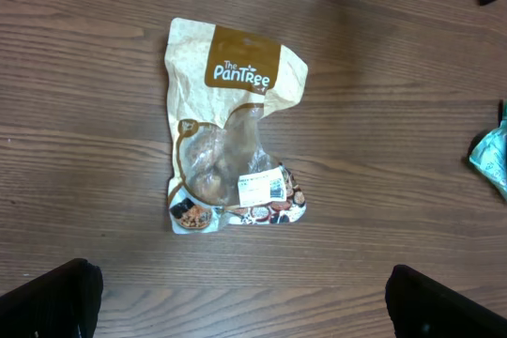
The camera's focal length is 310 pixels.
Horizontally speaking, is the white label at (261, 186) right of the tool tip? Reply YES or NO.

YES.

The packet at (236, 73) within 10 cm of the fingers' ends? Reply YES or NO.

NO.

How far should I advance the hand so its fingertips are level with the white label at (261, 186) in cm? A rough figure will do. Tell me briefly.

Roughly 20 cm.

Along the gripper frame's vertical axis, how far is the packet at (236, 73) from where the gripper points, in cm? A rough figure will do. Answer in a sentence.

The gripper should go 3 cm up.

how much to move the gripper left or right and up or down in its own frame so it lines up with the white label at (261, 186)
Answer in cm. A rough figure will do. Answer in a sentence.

Go 2 cm right and 8 cm down.

